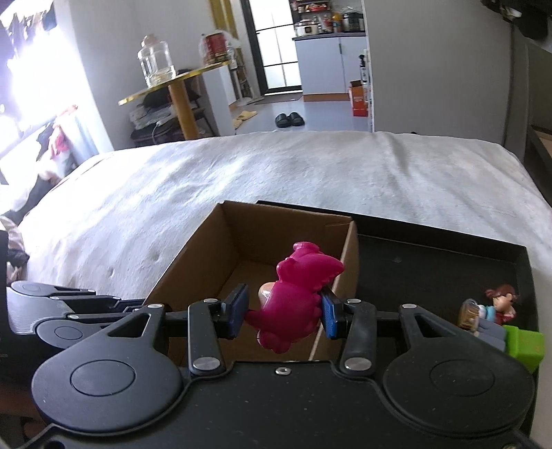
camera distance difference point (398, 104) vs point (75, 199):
57.8 centimeters.
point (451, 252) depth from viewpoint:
28.9 centimeters.
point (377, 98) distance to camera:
132.1 centimeters.
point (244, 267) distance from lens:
32.3 centimeters.
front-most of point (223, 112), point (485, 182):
Point (485, 182).
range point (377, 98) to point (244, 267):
142.4 centimeters.
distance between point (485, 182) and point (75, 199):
120.9 centimeters.
